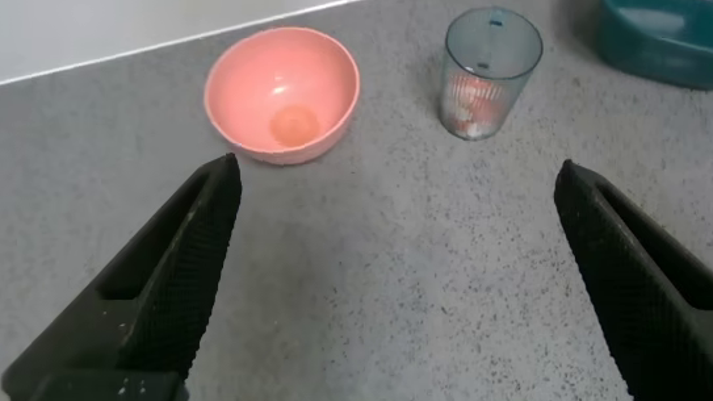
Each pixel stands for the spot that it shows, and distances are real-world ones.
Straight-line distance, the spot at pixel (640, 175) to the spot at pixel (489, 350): 9.4 in.
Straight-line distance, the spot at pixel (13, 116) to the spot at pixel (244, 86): 11.4 in.
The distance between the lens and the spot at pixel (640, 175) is 16.7 in.
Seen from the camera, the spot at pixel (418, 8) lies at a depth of 20.8 in.
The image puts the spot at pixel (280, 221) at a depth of 16.6 in.
